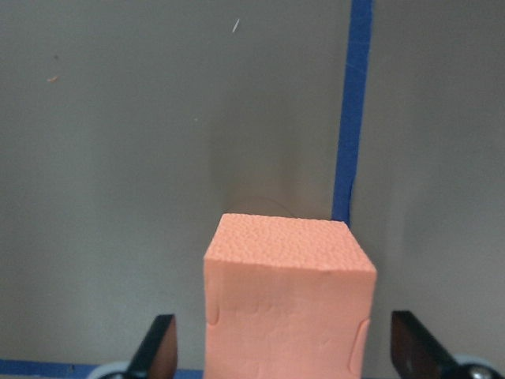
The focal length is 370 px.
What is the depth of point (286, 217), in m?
0.181
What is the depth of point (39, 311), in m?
0.196
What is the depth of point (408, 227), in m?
0.180
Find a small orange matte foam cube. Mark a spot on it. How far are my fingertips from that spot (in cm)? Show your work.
Where the fingertips would meet: pixel (281, 322), depth ≈ 16.0 cm
Small orange matte foam cube: pixel (289, 282), depth ≈ 12.3 cm
Forward = object depth − fingertip depth = 12.3 − 16.0 = -3.7 cm
Right of the fingertips ≈ 0.0 cm
Down from the fingertips ≈ -2.7 cm
Distance = √(forward² + right² + down²) = √((-3.7)² + 0.0² + (-2.7)²) = 4.6 cm
